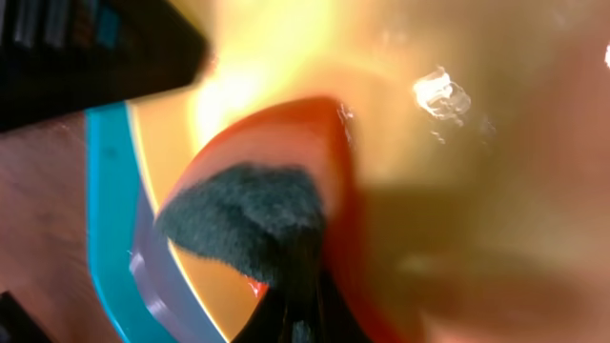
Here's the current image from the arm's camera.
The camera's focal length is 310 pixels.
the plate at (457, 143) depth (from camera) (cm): 6.8
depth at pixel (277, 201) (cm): 8.0
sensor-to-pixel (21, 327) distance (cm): 30.6
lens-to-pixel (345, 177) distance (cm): 8.0
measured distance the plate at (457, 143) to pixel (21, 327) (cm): 42.6
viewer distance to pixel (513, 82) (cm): 6.0
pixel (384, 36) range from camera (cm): 6.9
